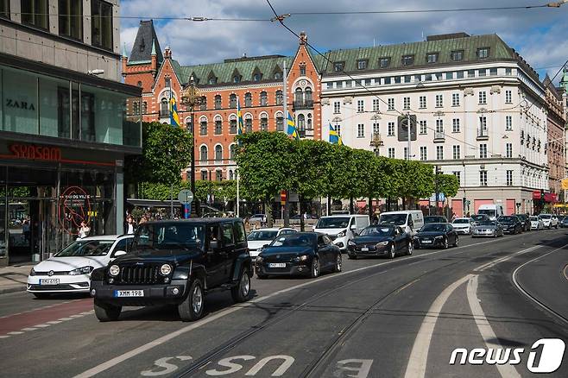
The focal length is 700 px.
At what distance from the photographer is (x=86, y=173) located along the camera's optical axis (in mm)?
30156

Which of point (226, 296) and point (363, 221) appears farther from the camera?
point (363, 221)

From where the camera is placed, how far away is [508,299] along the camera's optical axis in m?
15.4

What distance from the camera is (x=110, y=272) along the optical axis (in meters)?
12.2

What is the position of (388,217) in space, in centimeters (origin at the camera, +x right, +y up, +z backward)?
(603, -161, -4044)

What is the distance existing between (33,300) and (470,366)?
1224cm

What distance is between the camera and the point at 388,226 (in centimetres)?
3194

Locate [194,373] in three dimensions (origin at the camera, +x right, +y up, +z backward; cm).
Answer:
(-105, -216, -824)

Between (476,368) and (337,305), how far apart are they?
6203 millimetres

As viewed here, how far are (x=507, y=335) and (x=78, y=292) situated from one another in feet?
37.6

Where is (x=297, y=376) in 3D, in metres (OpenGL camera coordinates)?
(0.15, -2.13, -8.00)

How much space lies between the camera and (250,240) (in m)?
28.8

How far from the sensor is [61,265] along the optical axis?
1750 centimetres

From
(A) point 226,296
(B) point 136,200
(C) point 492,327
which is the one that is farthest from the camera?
(B) point 136,200

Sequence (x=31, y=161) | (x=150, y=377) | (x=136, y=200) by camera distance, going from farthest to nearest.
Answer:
(x=136, y=200)
(x=31, y=161)
(x=150, y=377)

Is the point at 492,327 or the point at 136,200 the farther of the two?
the point at 136,200

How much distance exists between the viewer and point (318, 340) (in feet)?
34.0

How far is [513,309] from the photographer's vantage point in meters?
13.8

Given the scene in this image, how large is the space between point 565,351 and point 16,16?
2476 cm

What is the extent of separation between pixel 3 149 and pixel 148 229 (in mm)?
14600

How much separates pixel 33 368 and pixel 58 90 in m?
21.6

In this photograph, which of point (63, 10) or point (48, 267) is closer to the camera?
point (48, 267)

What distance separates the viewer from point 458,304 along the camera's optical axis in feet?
48.0
